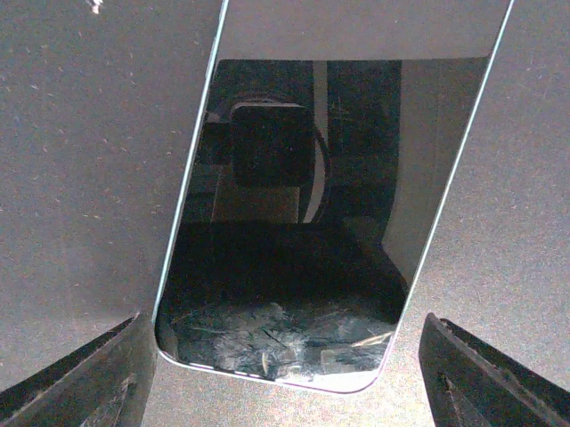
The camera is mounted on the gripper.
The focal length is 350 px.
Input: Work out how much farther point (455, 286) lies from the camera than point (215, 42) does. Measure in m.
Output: 0.024 m
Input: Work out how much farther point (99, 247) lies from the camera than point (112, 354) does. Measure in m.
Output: 0.027 m
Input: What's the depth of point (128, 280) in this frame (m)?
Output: 0.102 m
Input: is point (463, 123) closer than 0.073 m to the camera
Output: nope
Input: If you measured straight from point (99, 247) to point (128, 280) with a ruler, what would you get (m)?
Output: 0.013 m
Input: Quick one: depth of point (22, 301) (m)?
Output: 0.101 m
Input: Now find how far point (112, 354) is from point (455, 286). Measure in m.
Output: 0.101 m
